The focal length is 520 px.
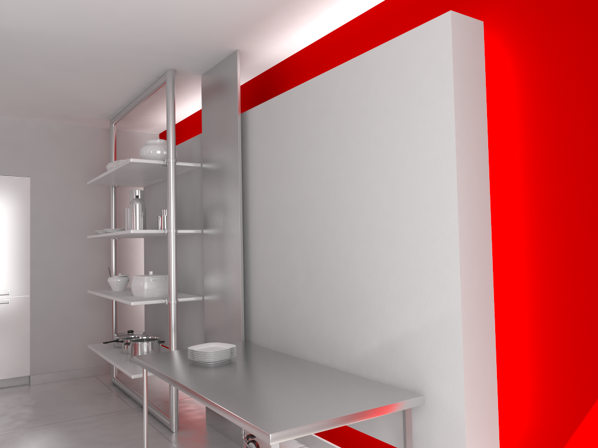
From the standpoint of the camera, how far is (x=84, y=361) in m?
5.32

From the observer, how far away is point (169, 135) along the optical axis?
3.73m

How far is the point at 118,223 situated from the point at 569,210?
15.4 ft

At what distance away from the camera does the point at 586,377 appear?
6.17 feet

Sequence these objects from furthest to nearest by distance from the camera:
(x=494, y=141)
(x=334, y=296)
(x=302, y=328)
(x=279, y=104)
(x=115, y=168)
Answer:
(x=115, y=168)
(x=279, y=104)
(x=302, y=328)
(x=334, y=296)
(x=494, y=141)

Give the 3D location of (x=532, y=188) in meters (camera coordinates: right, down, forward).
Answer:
(0.93, -0.14, 2.06)

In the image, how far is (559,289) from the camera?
1.97 metres

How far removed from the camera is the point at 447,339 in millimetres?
2032

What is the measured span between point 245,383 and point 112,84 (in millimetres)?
2825

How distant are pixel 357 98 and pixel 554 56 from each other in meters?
0.87

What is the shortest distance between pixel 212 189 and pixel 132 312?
8.29 feet

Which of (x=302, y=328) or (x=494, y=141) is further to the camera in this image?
(x=302, y=328)

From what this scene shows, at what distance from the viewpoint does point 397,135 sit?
7.44 ft

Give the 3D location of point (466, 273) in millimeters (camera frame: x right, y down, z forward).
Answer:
(648, 191, 2004)

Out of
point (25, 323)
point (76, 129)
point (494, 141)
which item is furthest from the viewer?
point (76, 129)

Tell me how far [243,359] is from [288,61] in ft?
6.64

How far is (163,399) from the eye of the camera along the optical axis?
175 inches

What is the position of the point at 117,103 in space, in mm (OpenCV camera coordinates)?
(-1619, -1077, 4624)

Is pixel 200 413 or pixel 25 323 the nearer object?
pixel 200 413

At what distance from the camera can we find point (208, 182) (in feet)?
12.4

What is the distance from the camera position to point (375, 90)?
2.39 metres

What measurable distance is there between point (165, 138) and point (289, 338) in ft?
11.3

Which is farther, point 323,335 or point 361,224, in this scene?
point 323,335
